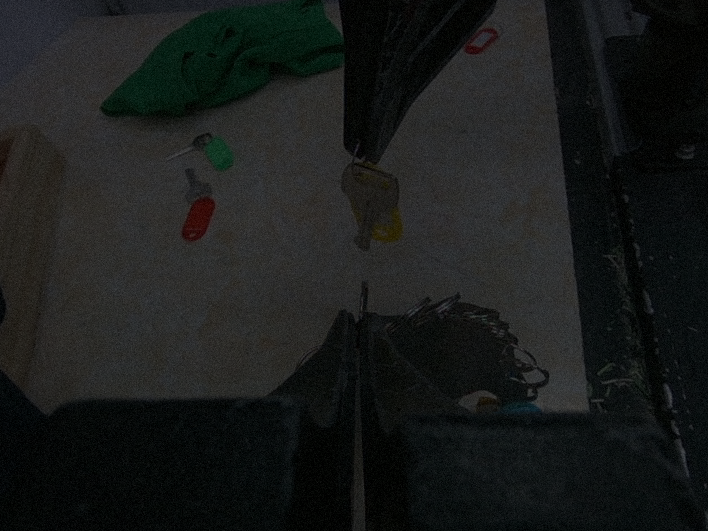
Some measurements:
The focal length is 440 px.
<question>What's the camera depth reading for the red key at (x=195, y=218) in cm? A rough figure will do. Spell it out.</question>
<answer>thirty-nine centimetres</answer>
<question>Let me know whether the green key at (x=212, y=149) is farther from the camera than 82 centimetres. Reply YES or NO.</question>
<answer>NO</answer>
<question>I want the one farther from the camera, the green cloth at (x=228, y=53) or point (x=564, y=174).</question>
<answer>the green cloth at (x=228, y=53)</answer>
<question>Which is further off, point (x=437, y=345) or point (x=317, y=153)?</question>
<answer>point (x=317, y=153)</answer>
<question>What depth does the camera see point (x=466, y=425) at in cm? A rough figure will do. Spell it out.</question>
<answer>three centimetres</answer>
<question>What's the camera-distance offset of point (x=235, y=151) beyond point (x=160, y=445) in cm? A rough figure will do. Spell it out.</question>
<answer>forty-one centimetres</answer>
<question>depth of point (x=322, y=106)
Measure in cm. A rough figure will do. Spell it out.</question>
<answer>forty-seven centimetres</answer>
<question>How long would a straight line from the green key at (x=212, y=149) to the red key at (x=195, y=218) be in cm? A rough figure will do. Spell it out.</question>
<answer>nine centimetres</answer>
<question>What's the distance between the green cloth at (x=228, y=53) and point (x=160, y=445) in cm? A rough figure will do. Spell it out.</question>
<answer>fifty-one centimetres</answer>
